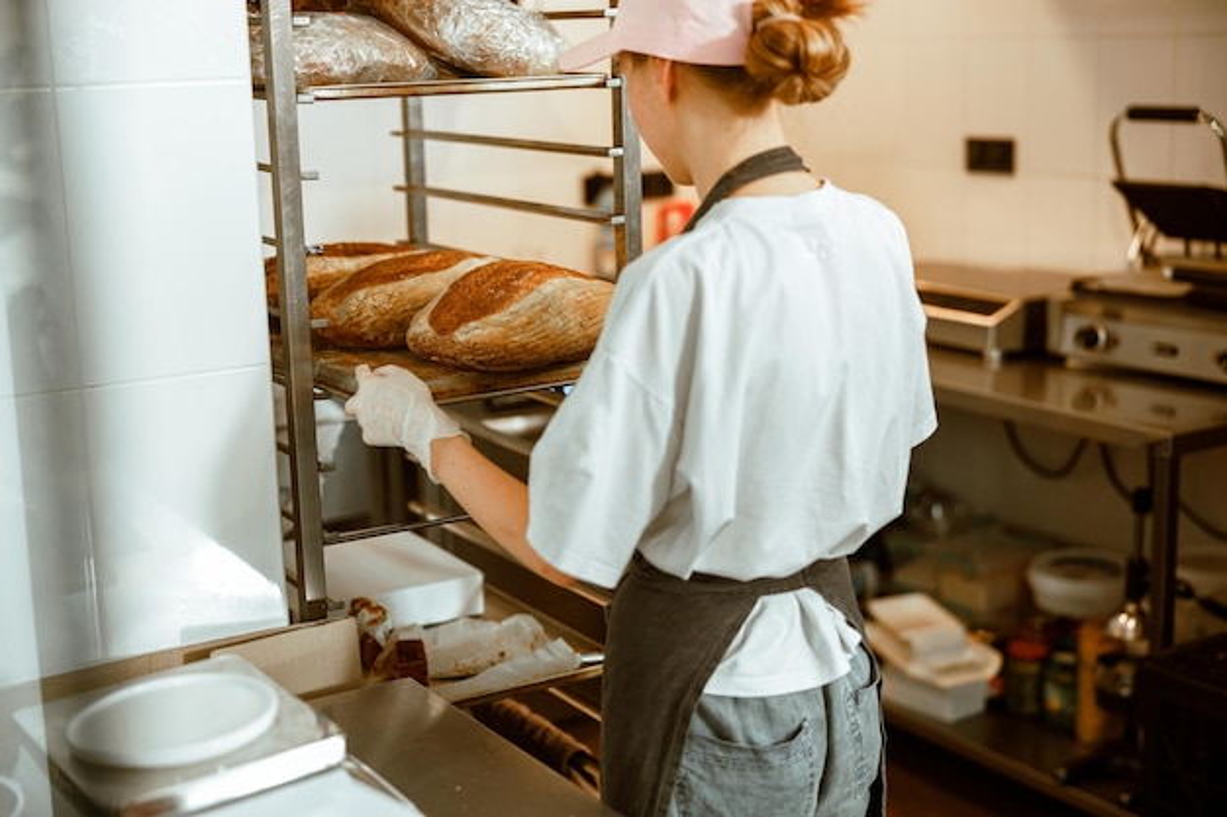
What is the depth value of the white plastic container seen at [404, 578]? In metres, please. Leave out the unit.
3.91
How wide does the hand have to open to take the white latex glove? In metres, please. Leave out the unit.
0.11
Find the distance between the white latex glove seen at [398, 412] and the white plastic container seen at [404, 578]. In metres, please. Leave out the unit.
0.67
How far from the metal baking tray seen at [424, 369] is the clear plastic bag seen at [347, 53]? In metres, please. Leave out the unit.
0.46
